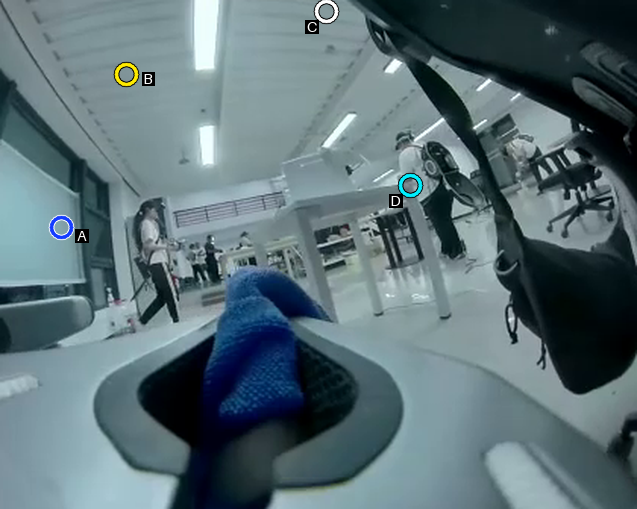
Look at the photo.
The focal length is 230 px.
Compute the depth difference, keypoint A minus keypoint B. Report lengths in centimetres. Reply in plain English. About 21 cm further away.
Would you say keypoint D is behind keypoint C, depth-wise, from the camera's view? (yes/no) no
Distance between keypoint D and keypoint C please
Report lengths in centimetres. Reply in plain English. It's about 215 cm.
